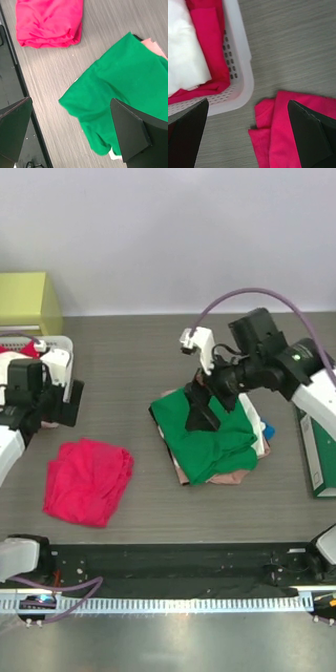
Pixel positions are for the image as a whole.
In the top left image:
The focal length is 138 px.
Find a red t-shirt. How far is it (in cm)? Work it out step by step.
Location: (49, 22)
Edge pixels: (15, 24), (81, 24)
Span in pixels = 81 - 15 = 66 px
Real span ≈ 20.1 cm
Depth = focal length × real span / span in pixels = 138 × 20.1 / 66 = 42.0 cm
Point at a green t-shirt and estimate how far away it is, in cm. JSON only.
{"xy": [128, 87], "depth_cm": 28.6}
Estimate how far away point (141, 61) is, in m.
0.268
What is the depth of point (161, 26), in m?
0.364
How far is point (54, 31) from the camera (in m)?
0.373
